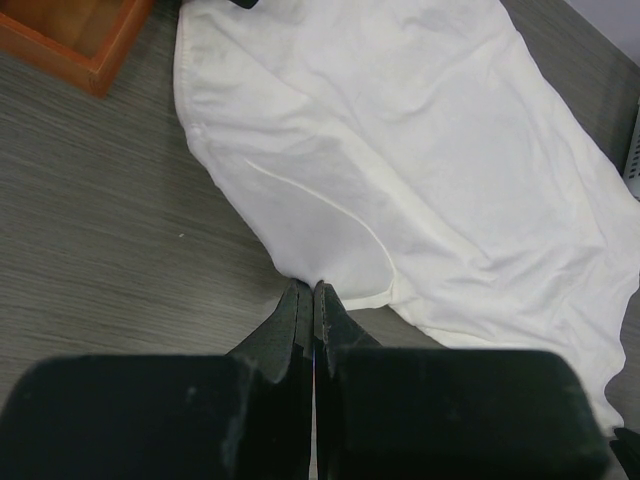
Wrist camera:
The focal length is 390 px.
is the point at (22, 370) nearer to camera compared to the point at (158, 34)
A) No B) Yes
B

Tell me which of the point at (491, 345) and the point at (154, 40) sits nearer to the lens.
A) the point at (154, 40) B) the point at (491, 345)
A

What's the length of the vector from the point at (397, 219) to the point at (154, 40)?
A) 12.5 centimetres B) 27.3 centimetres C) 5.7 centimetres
B

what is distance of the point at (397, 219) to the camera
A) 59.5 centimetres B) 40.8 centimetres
B

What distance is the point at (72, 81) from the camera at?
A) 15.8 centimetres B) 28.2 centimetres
B

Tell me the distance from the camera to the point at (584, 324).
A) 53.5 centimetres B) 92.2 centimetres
A

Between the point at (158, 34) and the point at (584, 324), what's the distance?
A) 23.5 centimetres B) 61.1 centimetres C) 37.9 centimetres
B

